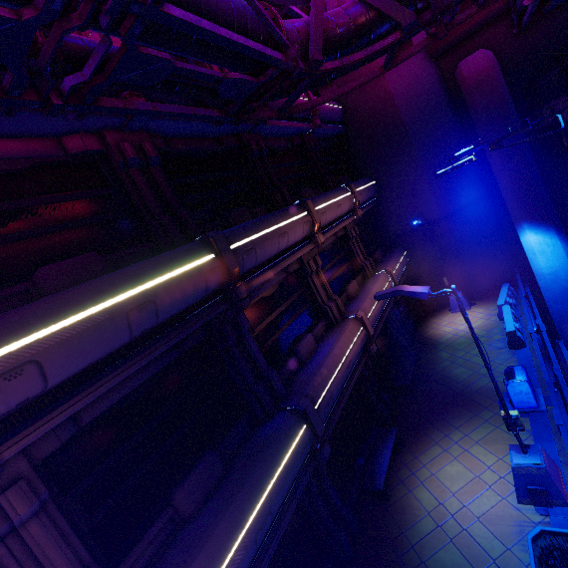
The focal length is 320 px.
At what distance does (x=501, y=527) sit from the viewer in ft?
25.3

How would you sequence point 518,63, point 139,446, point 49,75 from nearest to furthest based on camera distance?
point 49,75, point 139,446, point 518,63

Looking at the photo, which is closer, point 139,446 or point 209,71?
point 139,446

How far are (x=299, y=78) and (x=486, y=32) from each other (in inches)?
510

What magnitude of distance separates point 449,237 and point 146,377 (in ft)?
58.5

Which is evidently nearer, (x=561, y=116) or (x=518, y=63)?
(x=561, y=116)

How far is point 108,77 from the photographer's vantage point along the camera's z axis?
517cm

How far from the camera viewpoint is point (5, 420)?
427 cm

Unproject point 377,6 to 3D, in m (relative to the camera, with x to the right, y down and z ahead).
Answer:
(2.57, -7.65, 8.51)

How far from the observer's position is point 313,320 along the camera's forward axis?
11832mm

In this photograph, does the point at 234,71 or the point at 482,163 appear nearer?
the point at 234,71

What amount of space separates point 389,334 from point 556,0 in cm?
1631

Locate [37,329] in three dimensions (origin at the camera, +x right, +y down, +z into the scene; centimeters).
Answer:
(-332, 60, 443)

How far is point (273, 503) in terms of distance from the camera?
21.3ft

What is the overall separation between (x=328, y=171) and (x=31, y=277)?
1471 cm

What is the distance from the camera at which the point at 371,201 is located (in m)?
18.5

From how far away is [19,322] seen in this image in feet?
14.3

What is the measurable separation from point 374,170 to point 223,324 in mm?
15254

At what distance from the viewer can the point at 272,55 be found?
22.2ft

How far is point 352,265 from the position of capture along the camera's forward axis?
52.2ft

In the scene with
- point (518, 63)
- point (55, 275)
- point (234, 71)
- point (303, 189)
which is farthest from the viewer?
point (518, 63)

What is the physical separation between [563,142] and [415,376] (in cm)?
1127

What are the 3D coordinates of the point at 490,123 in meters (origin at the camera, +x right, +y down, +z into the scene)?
(9.22, -7.18, 13.75)
